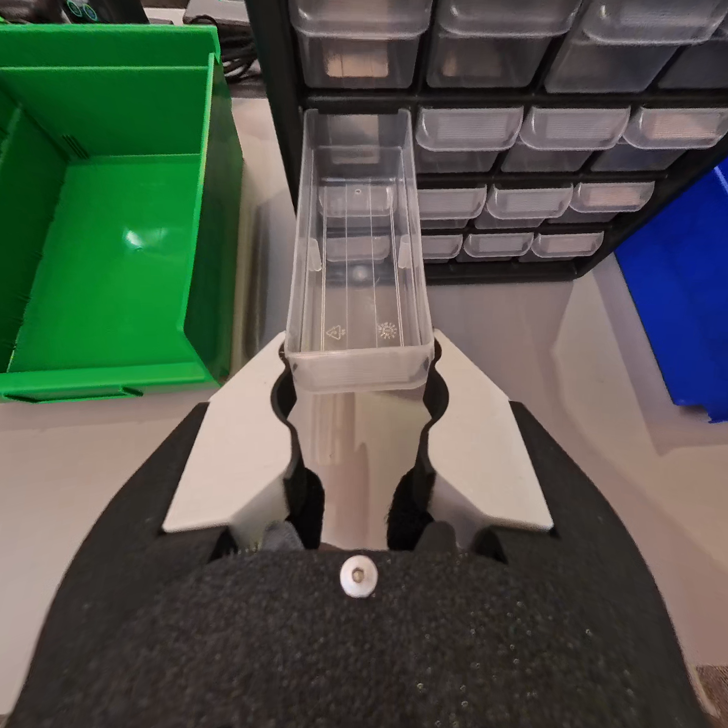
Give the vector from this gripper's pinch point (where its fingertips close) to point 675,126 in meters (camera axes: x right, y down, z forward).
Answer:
(0.171, -0.116, 0.015)

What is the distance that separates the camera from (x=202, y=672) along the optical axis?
40 mm

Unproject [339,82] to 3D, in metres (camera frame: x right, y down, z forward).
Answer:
(-0.012, -0.135, 0.147)

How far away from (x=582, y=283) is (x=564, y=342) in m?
0.073

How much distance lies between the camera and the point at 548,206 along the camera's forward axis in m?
0.212

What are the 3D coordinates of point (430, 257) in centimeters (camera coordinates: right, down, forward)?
(5.6, -9.0, 25.7)

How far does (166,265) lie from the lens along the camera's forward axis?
298 mm

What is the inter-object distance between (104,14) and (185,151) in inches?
6.41

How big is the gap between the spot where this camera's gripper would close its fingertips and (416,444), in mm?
138

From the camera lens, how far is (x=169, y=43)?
26.0cm

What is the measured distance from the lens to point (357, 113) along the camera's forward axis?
0.157 m

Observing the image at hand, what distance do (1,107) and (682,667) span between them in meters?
0.514

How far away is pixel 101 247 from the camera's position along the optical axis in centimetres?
30.1

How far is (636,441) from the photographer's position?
0.858ft

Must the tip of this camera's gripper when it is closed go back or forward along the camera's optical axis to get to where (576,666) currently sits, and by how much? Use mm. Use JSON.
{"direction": "back", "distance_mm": 112}

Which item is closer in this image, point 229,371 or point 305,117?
point 305,117

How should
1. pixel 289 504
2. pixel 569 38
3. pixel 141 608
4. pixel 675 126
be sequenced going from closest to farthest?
pixel 141 608 → pixel 289 504 → pixel 569 38 → pixel 675 126

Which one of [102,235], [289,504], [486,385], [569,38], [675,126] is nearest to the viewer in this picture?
[289,504]

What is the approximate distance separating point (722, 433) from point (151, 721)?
1.339 feet

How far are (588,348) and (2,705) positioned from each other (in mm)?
507

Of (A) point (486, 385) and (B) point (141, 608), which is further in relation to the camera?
(A) point (486, 385)

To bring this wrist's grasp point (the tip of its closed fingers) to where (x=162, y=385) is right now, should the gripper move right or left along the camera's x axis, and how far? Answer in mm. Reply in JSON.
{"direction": "left", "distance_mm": 143}

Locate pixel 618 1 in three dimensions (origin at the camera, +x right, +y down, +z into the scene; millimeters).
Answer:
(99, -141, 119)

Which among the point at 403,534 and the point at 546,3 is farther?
the point at 403,534

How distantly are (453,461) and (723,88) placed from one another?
251 mm

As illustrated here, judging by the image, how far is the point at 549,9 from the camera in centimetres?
12.0

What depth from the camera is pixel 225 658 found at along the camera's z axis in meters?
0.041
